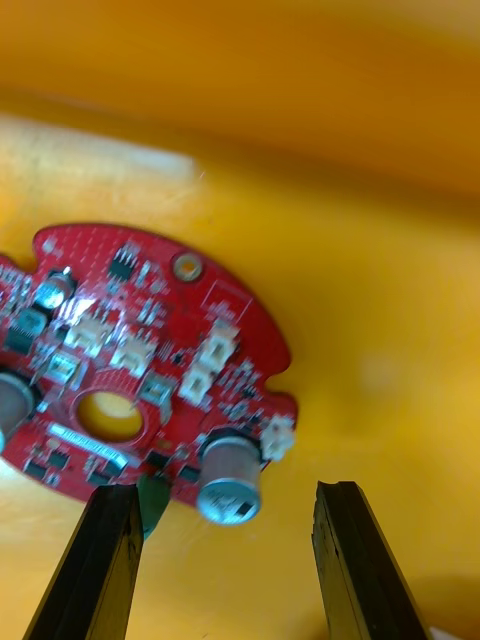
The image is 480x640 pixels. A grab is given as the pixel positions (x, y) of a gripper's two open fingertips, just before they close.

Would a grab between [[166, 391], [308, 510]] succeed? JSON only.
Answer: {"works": true}

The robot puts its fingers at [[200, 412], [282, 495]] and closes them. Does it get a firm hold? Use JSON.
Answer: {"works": true}

